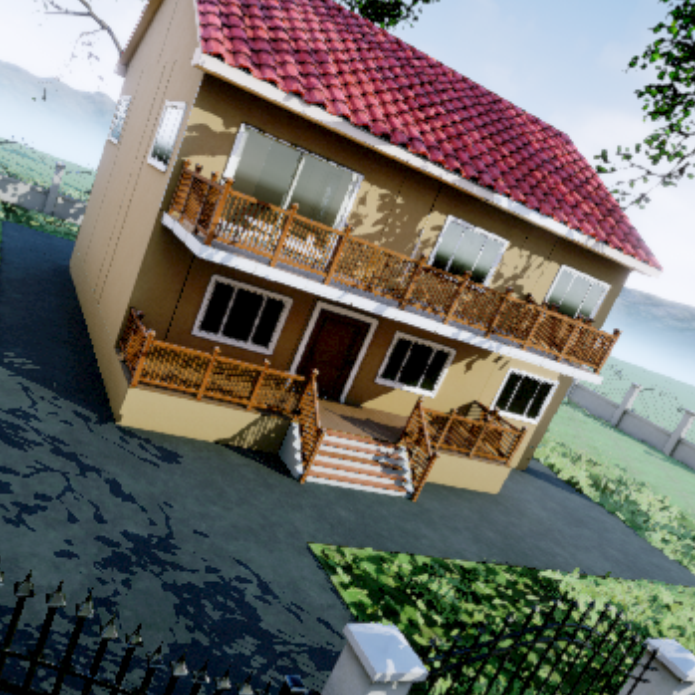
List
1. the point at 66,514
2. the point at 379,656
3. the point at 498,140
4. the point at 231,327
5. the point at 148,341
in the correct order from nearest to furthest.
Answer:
the point at 379,656
the point at 66,514
the point at 148,341
the point at 231,327
the point at 498,140

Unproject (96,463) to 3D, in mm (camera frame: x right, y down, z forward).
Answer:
(-4068, 1856, 9798)

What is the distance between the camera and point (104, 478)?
9.46m

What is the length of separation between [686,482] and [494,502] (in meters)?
15.0

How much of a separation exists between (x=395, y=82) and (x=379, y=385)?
7.34 metres

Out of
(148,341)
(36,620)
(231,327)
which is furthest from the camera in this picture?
(231,327)

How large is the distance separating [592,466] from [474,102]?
1343 cm

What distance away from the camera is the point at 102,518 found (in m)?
8.48

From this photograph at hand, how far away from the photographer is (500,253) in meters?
16.6

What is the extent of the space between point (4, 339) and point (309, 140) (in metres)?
7.73

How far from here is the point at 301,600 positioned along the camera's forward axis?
8.77 metres

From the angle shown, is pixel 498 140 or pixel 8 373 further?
pixel 498 140

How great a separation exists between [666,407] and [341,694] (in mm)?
60951

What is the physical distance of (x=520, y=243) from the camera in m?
16.8

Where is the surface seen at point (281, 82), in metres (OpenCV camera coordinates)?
(-1.31, -5.04, 12.16)

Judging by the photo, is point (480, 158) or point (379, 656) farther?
point (480, 158)

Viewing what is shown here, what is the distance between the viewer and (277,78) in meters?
11.9

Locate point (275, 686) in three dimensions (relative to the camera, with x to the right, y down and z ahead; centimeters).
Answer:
(-83, 379, 703)

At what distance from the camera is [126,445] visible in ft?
35.4

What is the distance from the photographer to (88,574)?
24.0ft

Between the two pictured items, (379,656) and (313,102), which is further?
(313,102)

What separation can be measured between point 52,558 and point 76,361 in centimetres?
695

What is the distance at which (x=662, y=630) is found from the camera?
13.2 m
